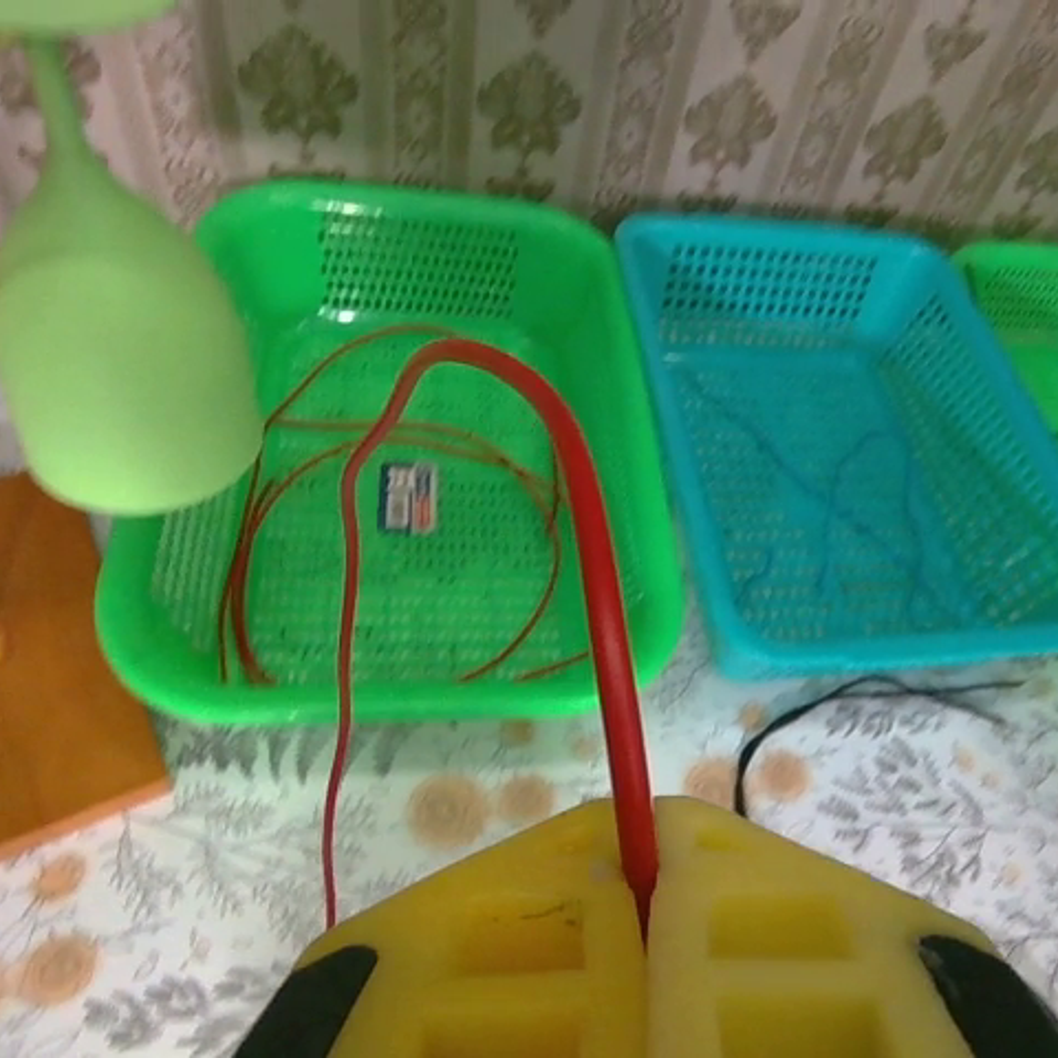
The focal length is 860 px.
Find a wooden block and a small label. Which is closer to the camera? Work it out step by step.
Wooden block: at (38, 748), depth ≈ 40.2 cm
Small label: at (406, 483), depth ≈ 54.9 cm
Comparison: 40.2 < 54.9
Answer: wooden block
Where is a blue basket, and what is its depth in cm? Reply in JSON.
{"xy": [884, 508], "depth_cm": 62.7}
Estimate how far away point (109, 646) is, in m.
0.36
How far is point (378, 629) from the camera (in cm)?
49.0
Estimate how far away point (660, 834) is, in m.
0.08
